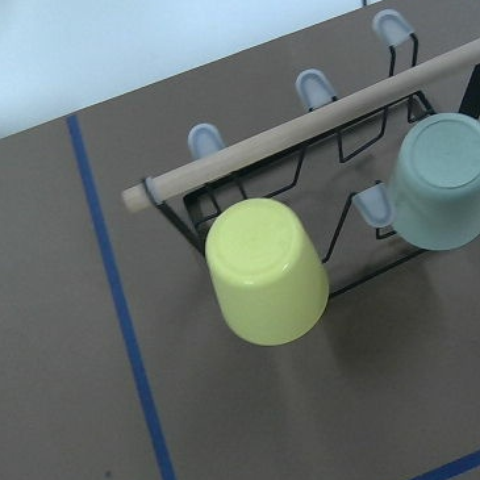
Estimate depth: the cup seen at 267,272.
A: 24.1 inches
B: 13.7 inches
B
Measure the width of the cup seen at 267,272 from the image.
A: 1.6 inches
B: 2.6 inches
B
